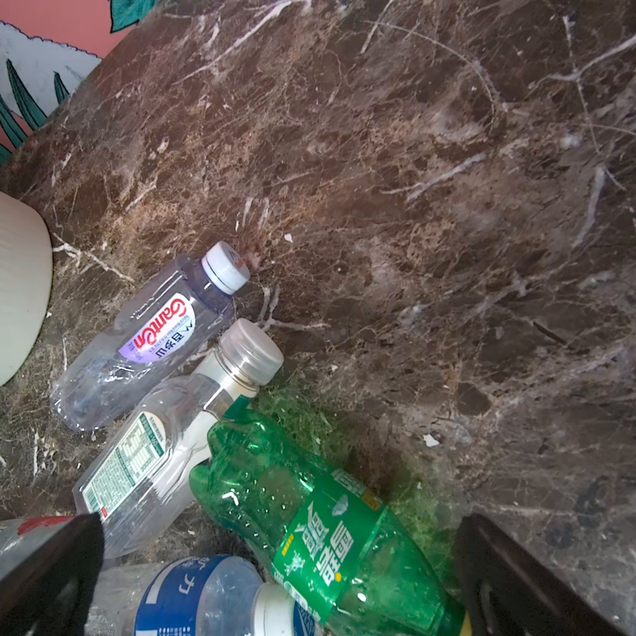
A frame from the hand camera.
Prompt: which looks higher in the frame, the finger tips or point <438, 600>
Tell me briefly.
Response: In the frame, the finger tips appear higher than point <438, 600>.

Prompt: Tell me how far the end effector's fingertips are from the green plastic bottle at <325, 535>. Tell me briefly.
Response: Something like 7.9 centimeters.

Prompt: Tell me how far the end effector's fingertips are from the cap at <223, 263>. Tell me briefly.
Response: Something like 17.1 centimeters.

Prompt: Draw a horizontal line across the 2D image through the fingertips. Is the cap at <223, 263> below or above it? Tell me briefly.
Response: In the 2D image, the cap at <223, 263> is above the fingertips.

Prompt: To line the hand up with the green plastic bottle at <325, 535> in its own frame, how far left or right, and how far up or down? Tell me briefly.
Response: Shift 2.3 centimeters right and 6.2 centimeters down.

